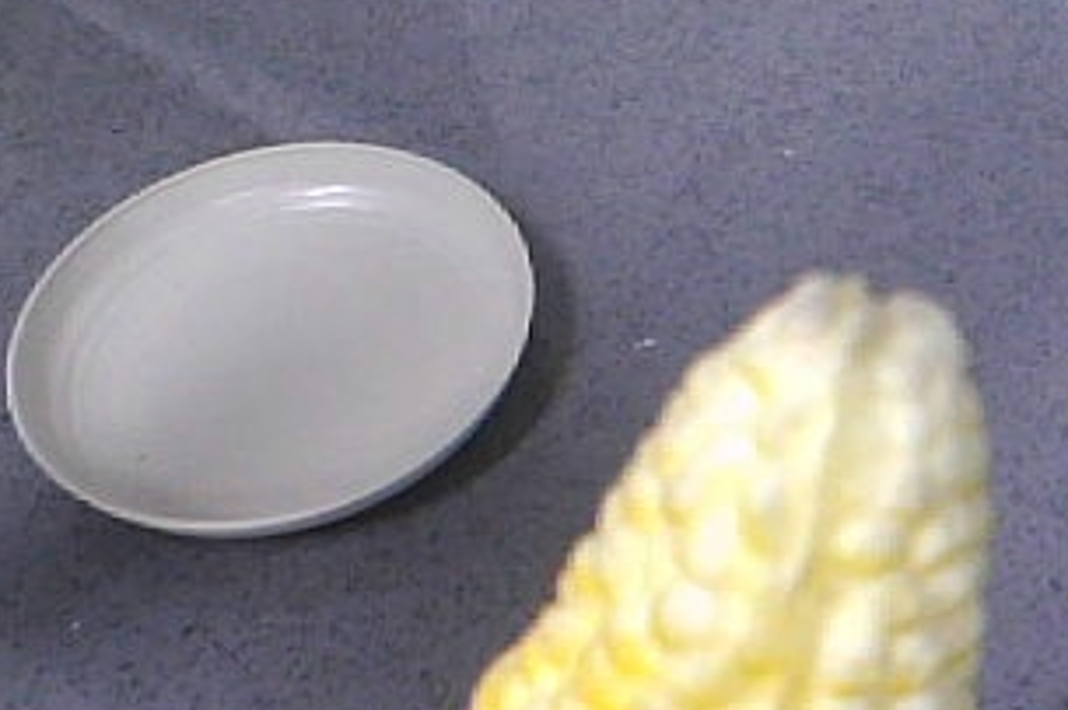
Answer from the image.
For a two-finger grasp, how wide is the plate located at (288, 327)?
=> 20.8 cm.
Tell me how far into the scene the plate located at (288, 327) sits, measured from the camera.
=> 69.9 cm.
